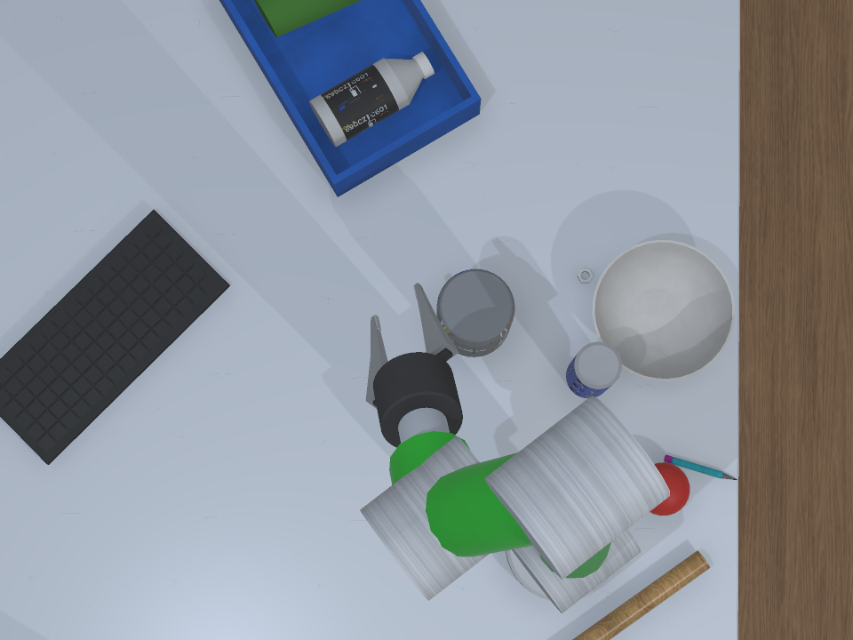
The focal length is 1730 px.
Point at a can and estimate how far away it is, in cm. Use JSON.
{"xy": [593, 370], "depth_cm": 192.5}
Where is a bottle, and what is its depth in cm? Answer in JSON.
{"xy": [370, 96], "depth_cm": 203.6}
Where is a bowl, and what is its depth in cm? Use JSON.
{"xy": [664, 309], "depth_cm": 206.4}
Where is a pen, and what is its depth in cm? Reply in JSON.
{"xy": [697, 468], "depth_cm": 203.5}
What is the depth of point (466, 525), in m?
1.427
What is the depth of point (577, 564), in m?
1.336
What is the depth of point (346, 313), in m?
2.069
